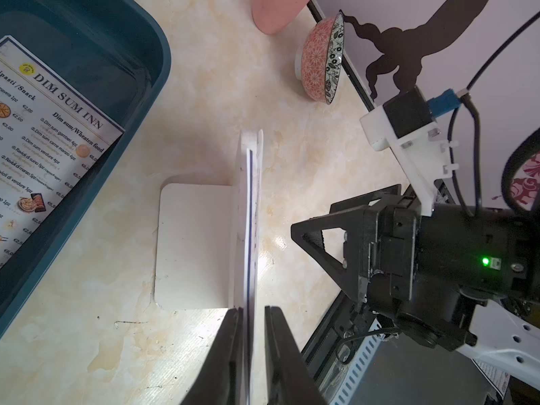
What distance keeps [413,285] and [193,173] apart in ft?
0.864

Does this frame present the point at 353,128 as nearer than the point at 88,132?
No

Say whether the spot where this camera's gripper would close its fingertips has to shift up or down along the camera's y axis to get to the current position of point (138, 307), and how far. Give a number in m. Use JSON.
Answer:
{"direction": "down", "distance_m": 0.072}

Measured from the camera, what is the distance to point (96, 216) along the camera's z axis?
248 mm

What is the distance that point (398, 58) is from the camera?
45.1 cm

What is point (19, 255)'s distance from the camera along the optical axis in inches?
8.40

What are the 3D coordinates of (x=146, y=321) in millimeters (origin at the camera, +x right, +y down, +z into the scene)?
(-152, 136, 270)

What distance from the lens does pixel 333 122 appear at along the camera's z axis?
428 millimetres

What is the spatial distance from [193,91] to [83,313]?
28.8 cm

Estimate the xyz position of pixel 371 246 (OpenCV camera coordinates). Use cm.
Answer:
(7.2, 3.0, 17.2)

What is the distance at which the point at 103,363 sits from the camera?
0.814ft

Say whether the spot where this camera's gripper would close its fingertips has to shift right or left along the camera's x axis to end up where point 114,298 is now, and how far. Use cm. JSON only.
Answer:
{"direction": "left", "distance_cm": 17.5}

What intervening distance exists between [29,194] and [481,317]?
0.530 m

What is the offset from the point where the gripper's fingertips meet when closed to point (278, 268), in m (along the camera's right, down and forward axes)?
(0.020, 0.049, 0.265)

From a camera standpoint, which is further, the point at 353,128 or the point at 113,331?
the point at 353,128

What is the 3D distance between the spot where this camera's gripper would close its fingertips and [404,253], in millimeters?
127

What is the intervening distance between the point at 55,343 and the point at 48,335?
11mm

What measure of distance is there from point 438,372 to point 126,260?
2.150 feet

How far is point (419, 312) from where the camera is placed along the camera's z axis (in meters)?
0.322

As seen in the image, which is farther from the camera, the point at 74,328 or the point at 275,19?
the point at 275,19

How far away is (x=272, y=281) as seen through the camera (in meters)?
0.357

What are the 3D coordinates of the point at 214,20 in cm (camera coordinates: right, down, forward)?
(-8.4, -25.5, 32.3)

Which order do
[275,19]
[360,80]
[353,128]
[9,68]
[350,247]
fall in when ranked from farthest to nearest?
[360,80] → [353,128] → [275,19] → [9,68] → [350,247]

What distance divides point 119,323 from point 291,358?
0.278 meters

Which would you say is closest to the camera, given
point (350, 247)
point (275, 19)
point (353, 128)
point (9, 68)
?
point (350, 247)

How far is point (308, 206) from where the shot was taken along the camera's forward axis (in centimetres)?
39.4

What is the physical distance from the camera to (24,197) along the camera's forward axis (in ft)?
0.706
